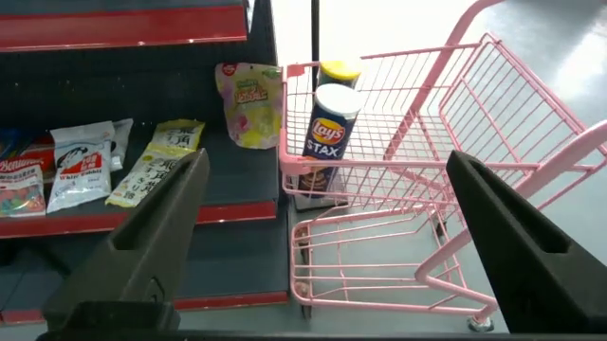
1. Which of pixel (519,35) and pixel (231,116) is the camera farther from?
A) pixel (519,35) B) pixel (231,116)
A
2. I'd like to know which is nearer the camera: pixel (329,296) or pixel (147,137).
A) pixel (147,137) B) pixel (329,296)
A
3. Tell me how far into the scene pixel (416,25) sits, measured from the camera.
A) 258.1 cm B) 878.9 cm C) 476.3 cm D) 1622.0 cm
A
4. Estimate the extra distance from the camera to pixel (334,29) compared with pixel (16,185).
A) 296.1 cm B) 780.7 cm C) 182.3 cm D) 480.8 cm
C
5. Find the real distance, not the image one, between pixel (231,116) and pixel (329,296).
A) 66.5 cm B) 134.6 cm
A
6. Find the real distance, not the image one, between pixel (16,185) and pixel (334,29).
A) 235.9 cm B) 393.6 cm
A
